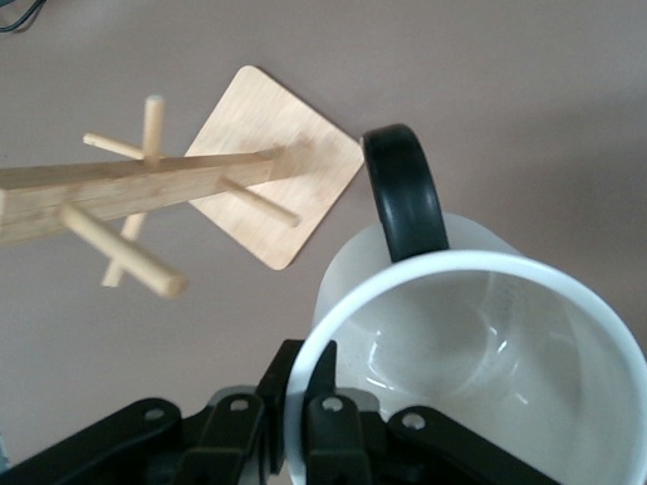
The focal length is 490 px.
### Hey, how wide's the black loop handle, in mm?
About 15 millimeters.

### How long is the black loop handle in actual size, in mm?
Approximately 36 millimeters.

